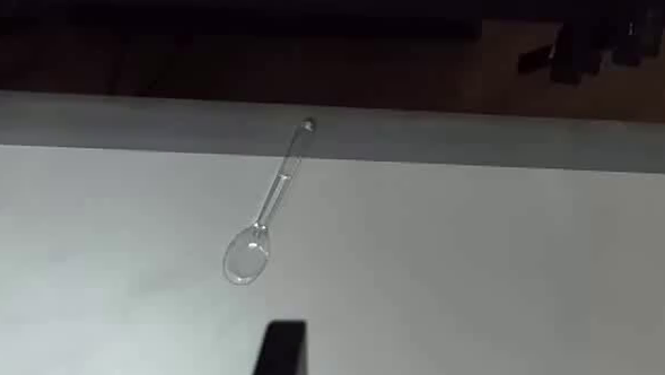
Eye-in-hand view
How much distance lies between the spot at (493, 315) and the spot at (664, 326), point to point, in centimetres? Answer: They're about 12.8 centimetres apart.
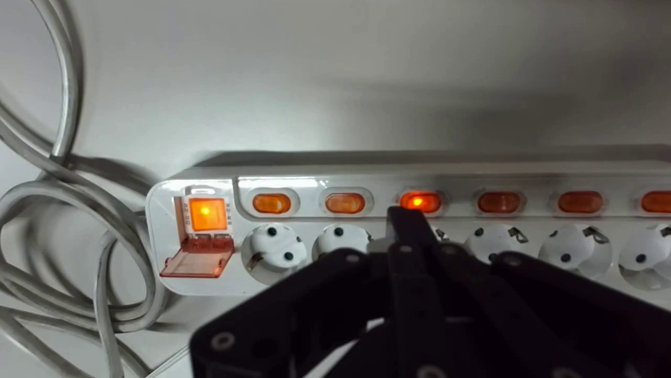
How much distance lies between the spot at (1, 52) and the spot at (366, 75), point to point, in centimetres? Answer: They're about 23.3 centimetres apart.
